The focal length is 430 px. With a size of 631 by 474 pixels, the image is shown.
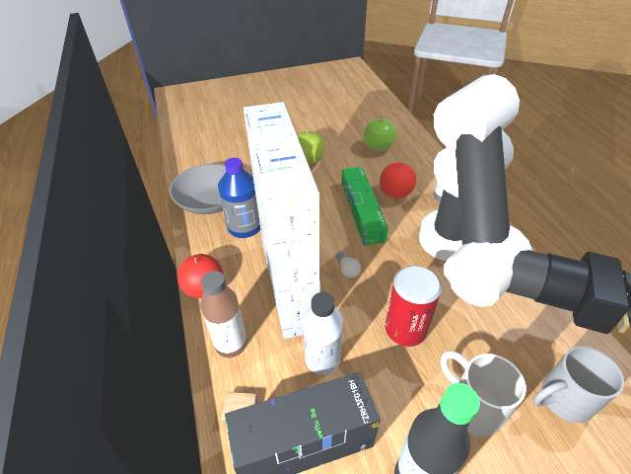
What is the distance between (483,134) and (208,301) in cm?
43.6

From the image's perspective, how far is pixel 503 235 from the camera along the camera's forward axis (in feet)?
1.946

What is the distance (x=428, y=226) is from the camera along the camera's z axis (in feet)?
2.617

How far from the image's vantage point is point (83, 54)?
1023mm

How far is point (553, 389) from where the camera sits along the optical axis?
549mm

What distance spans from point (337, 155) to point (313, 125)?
14.1 cm

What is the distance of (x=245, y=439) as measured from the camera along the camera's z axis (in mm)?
484

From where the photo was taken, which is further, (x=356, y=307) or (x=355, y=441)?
(x=356, y=307)

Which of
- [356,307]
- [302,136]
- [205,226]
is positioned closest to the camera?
[356,307]

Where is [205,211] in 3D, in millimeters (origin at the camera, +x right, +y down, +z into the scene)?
(-212, -48, 831)

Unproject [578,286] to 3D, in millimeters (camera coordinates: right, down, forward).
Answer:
(339, 64, 558)

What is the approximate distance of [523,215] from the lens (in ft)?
6.607

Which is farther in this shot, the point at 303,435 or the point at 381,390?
the point at 381,390

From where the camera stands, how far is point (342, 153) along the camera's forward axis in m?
1.017

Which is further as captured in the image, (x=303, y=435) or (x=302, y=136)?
(x=302, y=136)

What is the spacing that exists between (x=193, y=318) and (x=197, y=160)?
0.437 meters

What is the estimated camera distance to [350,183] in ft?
2.885

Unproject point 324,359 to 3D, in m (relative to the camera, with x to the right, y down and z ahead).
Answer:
(0.013, 0.172, 0.604)

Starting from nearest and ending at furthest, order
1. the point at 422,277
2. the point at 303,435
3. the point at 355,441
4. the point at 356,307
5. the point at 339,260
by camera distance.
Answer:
the point at 303,435
the point at 355,441
the point at 422,277
the point at 356,307
the point at 339,260

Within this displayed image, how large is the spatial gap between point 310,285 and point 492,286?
243 millimetres

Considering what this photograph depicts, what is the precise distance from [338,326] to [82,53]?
912 millimetres

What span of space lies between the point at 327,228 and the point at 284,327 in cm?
25.6

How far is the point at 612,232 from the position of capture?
193.4 cm
